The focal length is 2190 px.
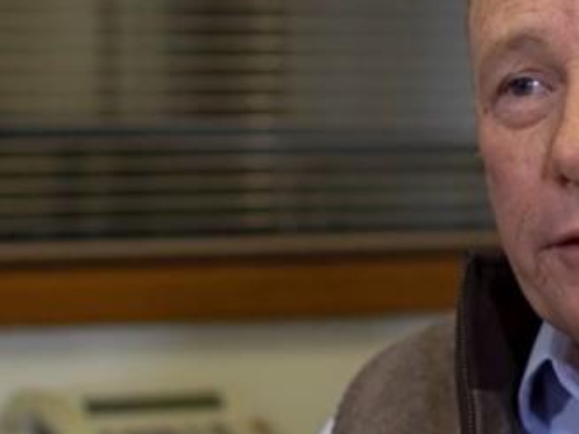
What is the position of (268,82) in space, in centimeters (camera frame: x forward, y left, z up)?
(302, 3, 18)

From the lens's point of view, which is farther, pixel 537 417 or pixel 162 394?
pixel 162 394

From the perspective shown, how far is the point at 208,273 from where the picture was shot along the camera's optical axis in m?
2.98

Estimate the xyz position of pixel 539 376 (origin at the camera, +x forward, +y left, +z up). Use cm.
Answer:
(188, -22, -14)

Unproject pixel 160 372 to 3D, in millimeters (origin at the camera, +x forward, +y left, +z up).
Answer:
(2966, 173, -209)

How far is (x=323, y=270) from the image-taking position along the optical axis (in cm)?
301

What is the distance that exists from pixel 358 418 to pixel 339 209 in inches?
42.9

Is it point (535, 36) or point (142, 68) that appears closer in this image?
point (535, 36)

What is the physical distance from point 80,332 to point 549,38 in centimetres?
134

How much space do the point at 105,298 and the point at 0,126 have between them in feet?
0.87

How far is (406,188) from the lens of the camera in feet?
10.2

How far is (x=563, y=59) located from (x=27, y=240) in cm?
137

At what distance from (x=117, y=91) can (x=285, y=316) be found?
0.38 meters

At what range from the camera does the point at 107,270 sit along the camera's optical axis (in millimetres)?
2952

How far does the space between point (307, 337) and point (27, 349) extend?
0.38 metres

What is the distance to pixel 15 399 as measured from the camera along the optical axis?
288 cm

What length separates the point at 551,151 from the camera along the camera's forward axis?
1718mm

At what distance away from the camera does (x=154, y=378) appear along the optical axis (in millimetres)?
2964

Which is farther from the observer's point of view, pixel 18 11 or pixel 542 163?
pixel 18 11

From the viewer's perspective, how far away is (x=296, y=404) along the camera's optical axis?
3017 mm

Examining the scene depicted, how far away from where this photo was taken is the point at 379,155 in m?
3.08
